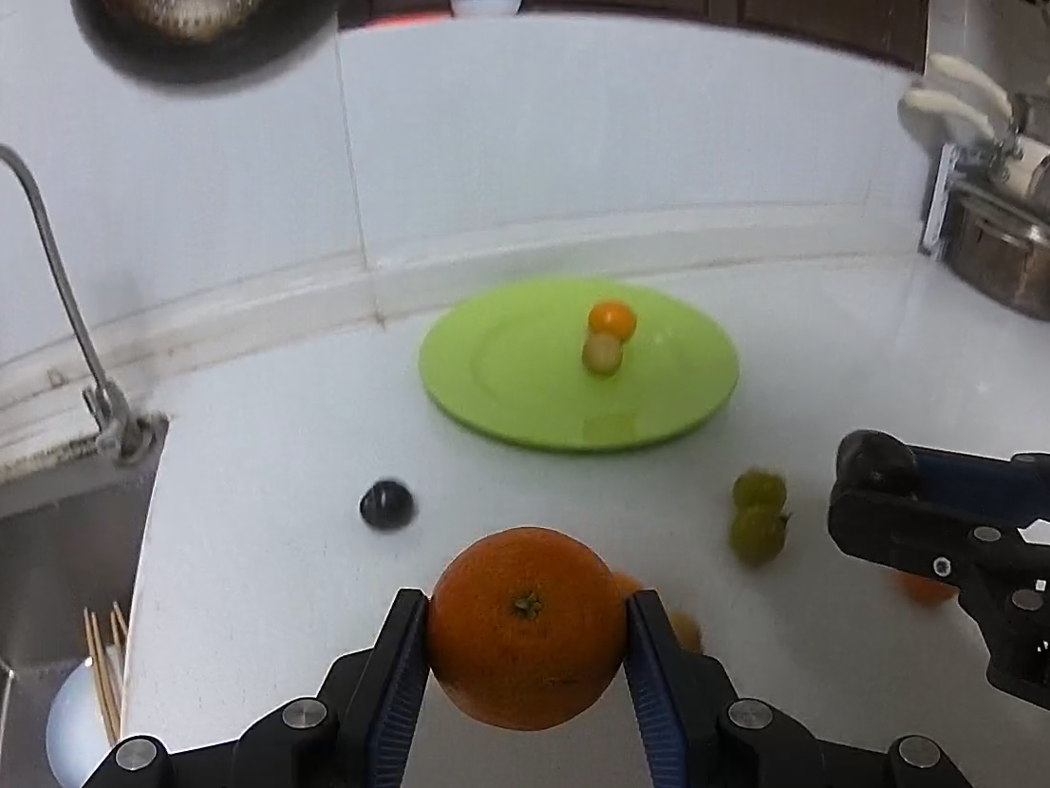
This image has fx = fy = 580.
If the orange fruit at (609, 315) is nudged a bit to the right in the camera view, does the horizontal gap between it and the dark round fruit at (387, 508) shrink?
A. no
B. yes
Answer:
A.
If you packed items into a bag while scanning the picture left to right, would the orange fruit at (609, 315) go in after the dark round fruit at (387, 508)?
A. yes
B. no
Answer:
A.
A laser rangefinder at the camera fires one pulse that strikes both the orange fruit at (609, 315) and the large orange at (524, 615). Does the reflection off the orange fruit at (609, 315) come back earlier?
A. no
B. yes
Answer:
A.
